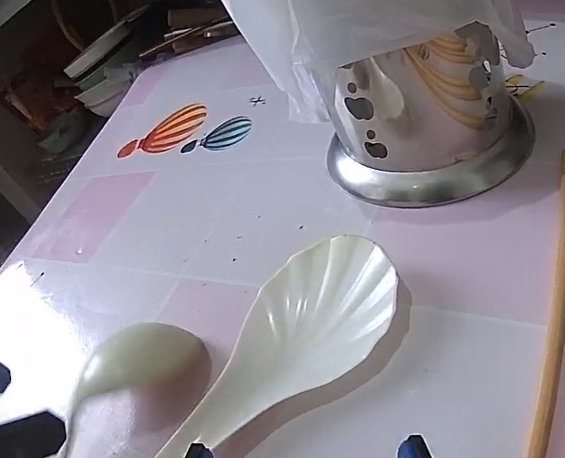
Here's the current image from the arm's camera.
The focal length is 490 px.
(1) How far from the camera would you say the surface at (434, 263) is? Tell me briefly.
Solution: Close to 8.0in.
(2) How far from the camera would you say the surface at (527, 136) is? Tell me briefly.
Solution: Close to 9.2in.
(3) How far from the camera would you say the surface at (501, 34) is? Tell me briefly.
Solution: Close to 6.9in.
(4) How far from the camera would you say the surface at (97, 220) is? Tell me briefly.
Solution: Close to 14.6in.
(5) How far from the camera would you say the surface at (497, 32) is? Tell me briefly.
Solution: Close to 6.8in.
(6) How far from the camera would you say the surface at (37, 190) is? Tell me briefly.
Solution: Close to 41.2in.
